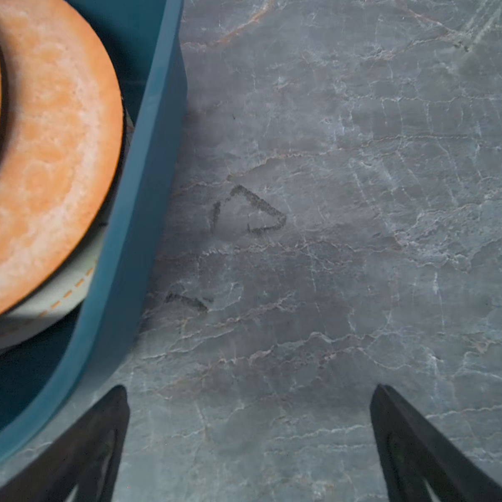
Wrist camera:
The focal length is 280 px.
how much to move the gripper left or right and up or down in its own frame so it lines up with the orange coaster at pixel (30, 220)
left 113 mm / up 34 mm
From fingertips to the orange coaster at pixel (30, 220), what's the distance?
138 mm
